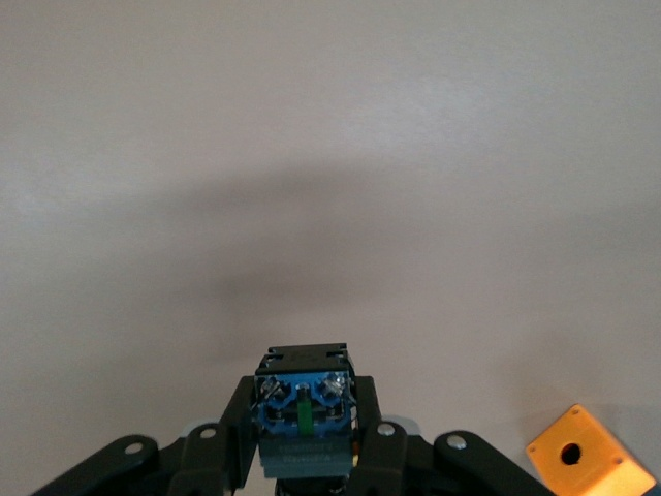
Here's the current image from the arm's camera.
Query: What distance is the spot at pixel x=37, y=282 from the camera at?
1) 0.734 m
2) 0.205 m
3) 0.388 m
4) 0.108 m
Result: 3) 0.388 m
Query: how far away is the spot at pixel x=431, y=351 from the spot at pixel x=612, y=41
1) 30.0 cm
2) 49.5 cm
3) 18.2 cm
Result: 1) 30.0 cm
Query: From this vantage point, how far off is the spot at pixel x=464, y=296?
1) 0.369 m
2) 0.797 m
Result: 1) 0.369 m
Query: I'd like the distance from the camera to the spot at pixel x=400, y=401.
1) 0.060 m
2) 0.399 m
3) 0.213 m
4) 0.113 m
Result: 2) 0.399 m
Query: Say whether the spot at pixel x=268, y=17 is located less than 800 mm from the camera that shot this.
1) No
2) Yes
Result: 2) Yes
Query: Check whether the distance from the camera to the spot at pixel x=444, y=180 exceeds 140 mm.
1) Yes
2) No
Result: 1) Yes
